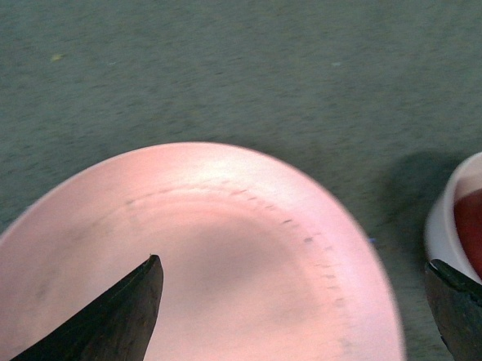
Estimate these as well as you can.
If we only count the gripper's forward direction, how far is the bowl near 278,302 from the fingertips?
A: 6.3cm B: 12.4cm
A
